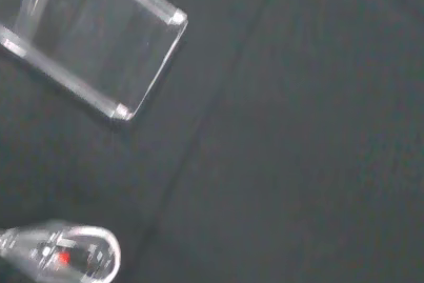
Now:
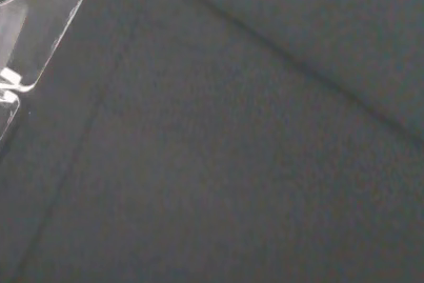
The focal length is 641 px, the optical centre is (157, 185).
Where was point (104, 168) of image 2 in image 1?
[255, 89]
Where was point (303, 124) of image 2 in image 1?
out of view
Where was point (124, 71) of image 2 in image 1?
[275, 6]
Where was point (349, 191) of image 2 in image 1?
out of view
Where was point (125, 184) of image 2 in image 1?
[272, 105]
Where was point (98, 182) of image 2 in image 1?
[249, 101]
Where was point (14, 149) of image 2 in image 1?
[181, 63]
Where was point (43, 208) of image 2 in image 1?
[203, 117]
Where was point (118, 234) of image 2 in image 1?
[265, 147]
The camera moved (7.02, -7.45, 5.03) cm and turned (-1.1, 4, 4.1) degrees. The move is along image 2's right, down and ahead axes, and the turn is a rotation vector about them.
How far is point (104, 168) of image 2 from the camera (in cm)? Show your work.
Match in image 1: (255, 89)
Lens distortion: small
With the camera's turn undone = (255, 89) rotated by (1.1, -4, -4.1) degrees = (202, 72)
Shift in x = 202 - 104 = 98 px
Pixels from centre = 202 - 157 = 45 px
Depth = (focal length * move right - pixels from centre * move ahead) / shift = (641 * 7.02 - 45 * 5.03) / 98 = (4499.82 - 226.35) / 98 = 4273.47 / 98 = 43.6 cm
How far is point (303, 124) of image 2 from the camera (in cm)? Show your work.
Match in image 1: out of view, so can't triangulate
Depth ≈ 52.7 cm
